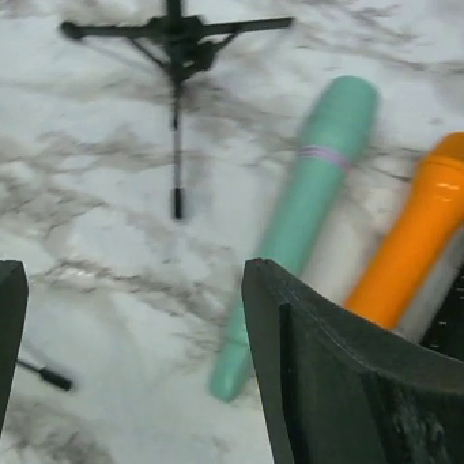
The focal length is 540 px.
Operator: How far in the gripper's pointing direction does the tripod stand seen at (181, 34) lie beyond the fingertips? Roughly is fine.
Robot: 9 inches
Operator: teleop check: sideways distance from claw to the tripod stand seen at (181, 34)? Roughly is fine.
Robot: right: 1 inch
